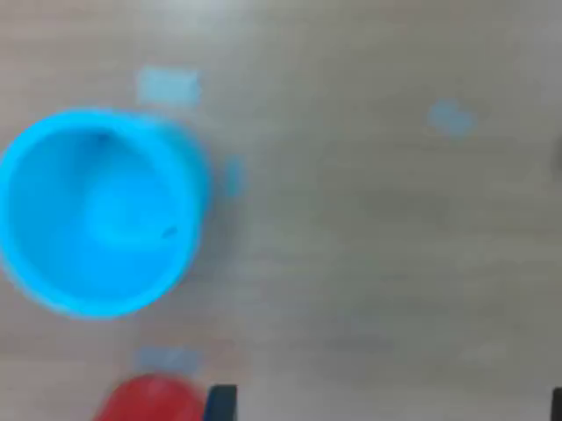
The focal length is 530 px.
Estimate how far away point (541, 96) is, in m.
0.294
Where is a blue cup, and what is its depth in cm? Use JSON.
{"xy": [104, 189], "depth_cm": 32.3}
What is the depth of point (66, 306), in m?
0.266
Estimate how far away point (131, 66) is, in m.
0.305
